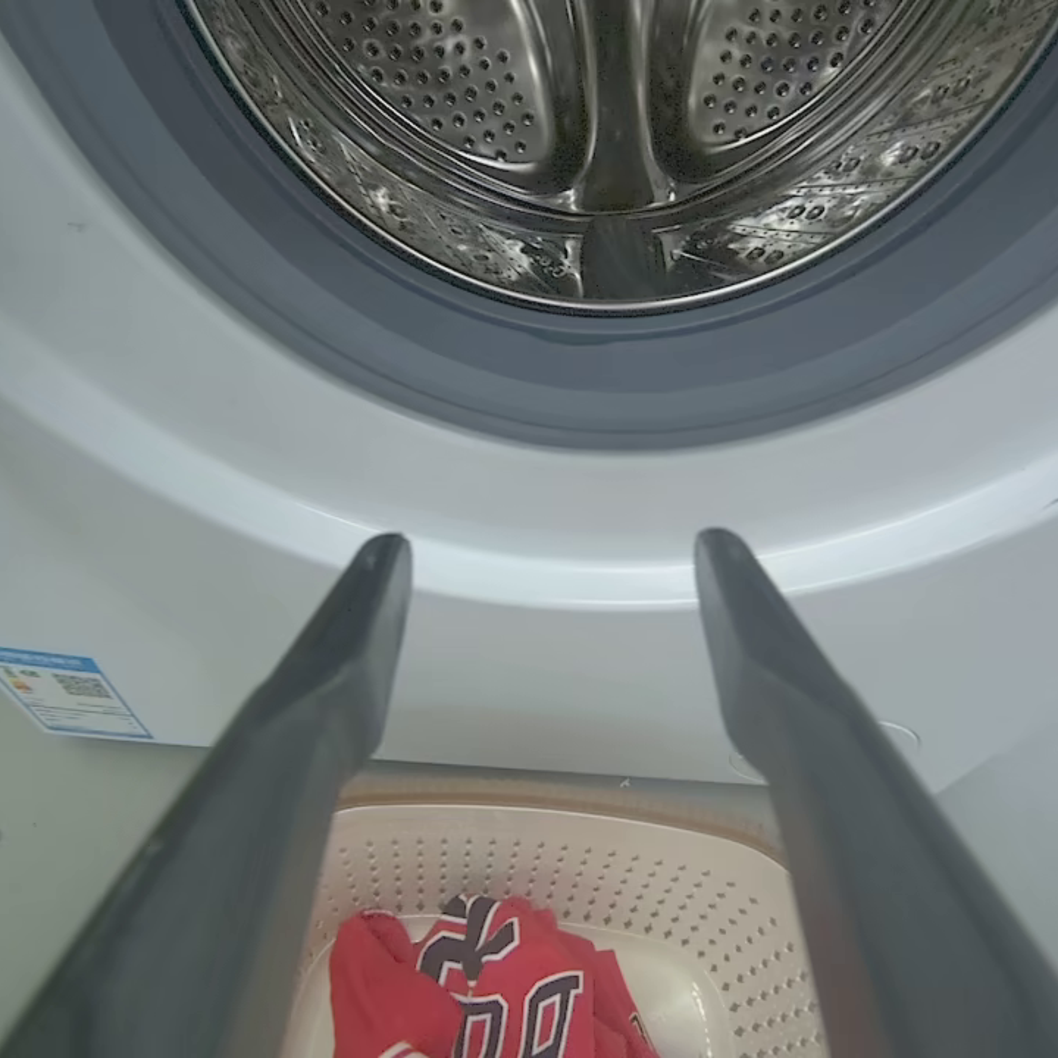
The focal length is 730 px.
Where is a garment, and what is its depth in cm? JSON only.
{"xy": [531, 986], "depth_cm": 35.8}
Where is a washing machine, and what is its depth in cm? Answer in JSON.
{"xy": [961, 291], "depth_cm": 23.5}
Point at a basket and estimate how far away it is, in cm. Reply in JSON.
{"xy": [667, 891], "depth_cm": 40.0}
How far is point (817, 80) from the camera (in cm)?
54.7
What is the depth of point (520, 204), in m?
0.608
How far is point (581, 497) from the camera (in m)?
0.311
